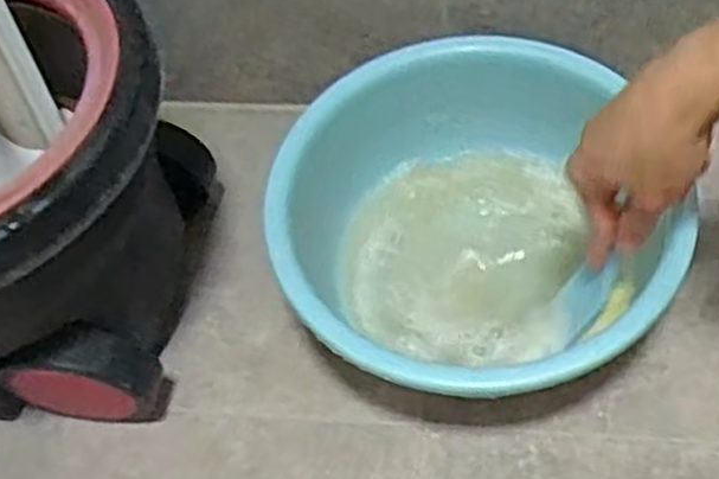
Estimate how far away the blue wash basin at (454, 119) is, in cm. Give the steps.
Opposite edges: (262, 217), (699, 217)
True size ≈ 31.0 cm
Size in pixels = 699 − 262 = 437 px
Focal length ≈ 900 px
Distance from the camera = focal length × true size / size in pixels = 900 × 31.0 / 437 = 63.8 cm
